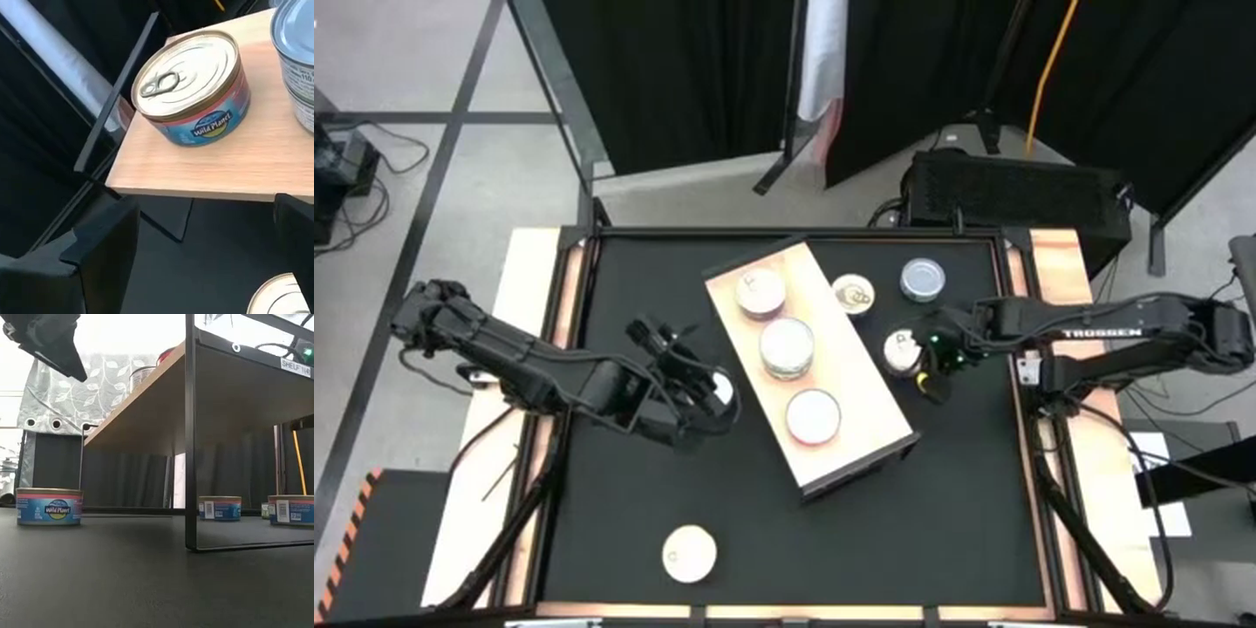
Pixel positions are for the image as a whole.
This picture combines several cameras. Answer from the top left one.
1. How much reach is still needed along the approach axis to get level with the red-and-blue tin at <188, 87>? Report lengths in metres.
Approximately 0.103 metres
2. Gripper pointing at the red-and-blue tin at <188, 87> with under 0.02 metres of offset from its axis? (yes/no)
No
